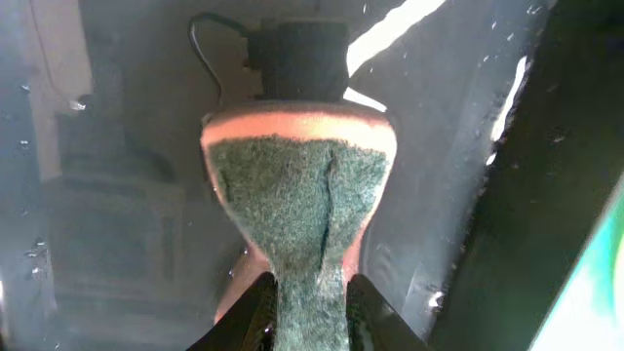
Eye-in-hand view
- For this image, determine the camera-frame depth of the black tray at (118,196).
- 107 mm
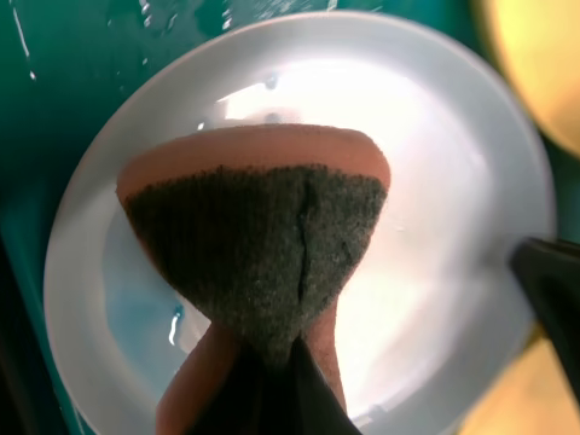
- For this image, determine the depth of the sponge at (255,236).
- 80 mm
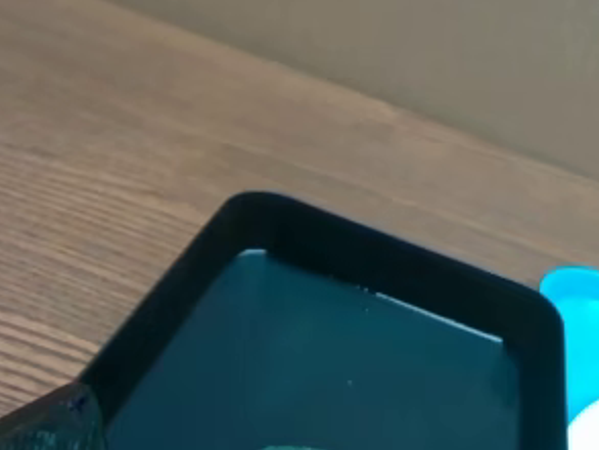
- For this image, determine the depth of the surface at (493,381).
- 338 mm
